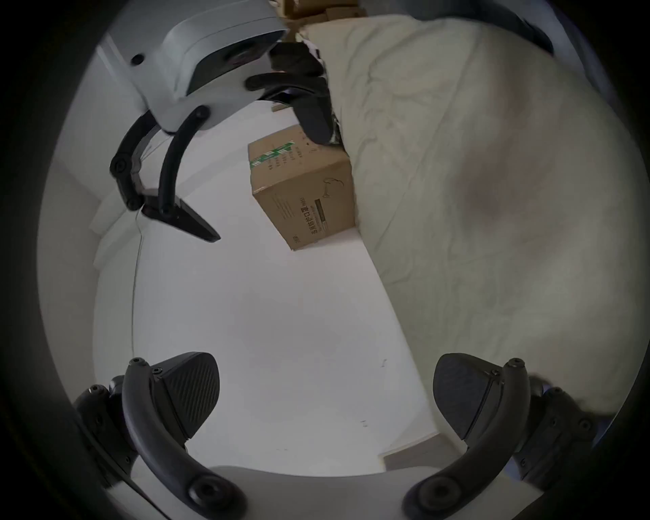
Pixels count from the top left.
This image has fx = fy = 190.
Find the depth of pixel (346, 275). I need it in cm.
Roughly 127.2 cm.
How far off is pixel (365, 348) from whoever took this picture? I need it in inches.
Looks like 41.4 in.
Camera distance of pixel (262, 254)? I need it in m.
The camera is 1.441 m from pixel (262, 254).
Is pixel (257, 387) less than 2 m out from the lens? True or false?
true
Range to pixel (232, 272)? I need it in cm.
That's 141.0 cm.
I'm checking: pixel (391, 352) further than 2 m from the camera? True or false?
false
